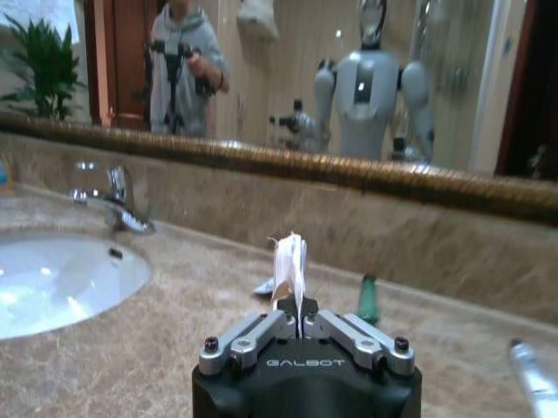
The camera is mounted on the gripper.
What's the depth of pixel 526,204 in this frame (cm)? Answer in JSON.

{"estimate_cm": 45.9}

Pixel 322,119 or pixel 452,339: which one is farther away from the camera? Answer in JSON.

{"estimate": "pixel 322,119"}

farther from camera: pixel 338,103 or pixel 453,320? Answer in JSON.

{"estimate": "pixel 338,103"}

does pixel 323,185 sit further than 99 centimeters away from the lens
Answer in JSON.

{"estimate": false}

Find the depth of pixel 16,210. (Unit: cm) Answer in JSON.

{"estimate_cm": 75.2}

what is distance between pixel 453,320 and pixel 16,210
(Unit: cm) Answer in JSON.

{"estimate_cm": 104.4}

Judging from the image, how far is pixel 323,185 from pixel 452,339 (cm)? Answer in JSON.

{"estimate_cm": 30.1}

